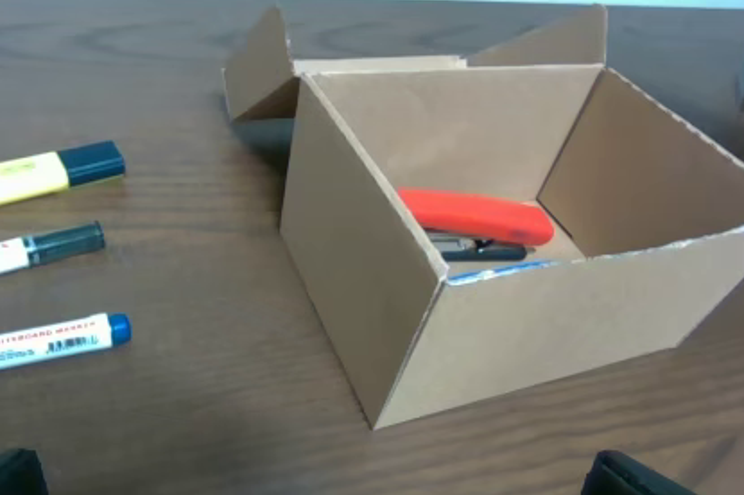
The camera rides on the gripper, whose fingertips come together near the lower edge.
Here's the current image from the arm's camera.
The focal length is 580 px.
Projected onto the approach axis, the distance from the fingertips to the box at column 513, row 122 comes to 27 centimetres.
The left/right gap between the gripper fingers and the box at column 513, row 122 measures 12 centimetres to the right.
